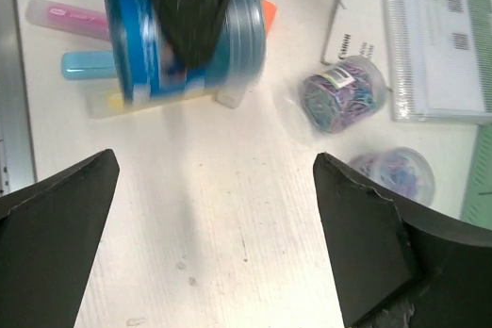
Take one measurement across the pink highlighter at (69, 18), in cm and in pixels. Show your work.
Real size ≈ 2.3 cm
Edge pixels: (66, 32), (72, 6)
Apparent size = √((72 − 66)² + (32 − 6)²) = 27 px
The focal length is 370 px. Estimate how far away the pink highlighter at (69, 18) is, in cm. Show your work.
Depth = focal length × real size / apparent size = 370 × 2.3 / 27 = 31.5 cm
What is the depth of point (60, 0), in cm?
34.4
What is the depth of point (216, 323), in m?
0.297
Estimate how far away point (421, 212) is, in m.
0.087
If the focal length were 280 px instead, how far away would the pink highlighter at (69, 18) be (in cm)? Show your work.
Depth = focal length × real size / apparent size = 280 × 2.3 / 27 = 23.9 cm
